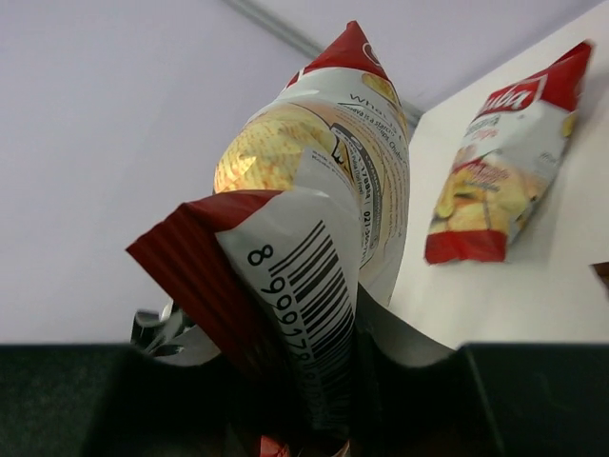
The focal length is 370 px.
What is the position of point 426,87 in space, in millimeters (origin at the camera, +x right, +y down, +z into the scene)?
(271, -332, 847)

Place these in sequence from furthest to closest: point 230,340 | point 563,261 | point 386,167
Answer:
1. point 563,261
2. point 386,167
3. point 230,340

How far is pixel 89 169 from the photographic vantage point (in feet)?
2.410

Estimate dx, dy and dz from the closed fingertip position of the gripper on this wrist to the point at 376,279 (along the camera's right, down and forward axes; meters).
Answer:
(0.031, 0.001, 0.009)

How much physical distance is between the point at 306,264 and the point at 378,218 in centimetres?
6.6

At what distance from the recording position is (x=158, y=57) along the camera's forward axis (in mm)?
787

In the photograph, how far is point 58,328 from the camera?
70.2cm

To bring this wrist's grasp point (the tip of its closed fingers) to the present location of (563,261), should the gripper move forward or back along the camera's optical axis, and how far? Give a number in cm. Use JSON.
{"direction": "forward", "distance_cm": 22.1}

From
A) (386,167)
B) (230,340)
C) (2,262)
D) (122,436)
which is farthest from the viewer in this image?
(2,262)

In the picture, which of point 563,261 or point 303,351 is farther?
point 563,261

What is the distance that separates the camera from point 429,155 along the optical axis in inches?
30.54

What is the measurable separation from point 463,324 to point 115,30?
2.796 feet

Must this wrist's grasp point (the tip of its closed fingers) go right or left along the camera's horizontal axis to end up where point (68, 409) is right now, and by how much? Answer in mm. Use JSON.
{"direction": "left", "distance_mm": 19}

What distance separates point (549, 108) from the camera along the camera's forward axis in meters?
0.417

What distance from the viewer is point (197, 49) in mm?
813

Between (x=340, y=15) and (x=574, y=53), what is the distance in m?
0.492

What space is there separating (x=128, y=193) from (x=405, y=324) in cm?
77.4

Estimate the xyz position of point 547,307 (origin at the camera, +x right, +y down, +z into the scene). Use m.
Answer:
(0.235, 0.073, 0.363)

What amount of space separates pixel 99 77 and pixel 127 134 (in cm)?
12.7

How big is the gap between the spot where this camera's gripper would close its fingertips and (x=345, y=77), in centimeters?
8.8

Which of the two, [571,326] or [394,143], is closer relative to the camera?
[394,143]

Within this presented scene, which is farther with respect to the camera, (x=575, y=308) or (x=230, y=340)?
(x=575, y=308)

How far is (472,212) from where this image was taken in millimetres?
424

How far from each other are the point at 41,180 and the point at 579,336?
2.842 ft

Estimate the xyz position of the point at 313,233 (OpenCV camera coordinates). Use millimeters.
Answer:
(1, 0, 78)

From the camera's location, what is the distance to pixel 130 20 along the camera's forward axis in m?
0.774

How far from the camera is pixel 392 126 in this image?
0.155 metres
